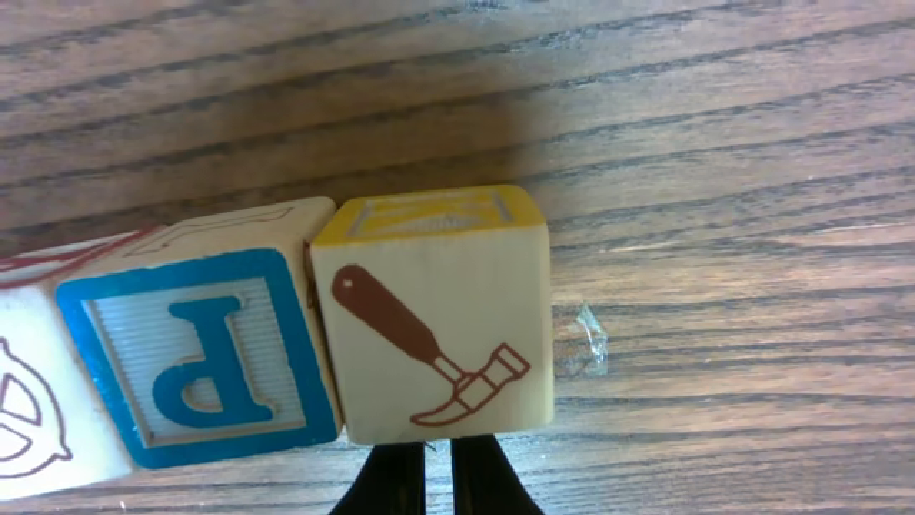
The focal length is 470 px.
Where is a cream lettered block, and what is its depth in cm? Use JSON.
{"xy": [431, 258], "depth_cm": 5.7}
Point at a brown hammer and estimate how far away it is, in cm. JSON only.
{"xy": [363, 295], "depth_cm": 5.8}
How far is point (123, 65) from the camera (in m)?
0.076
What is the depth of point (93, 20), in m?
0.074
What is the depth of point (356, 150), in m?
0.082
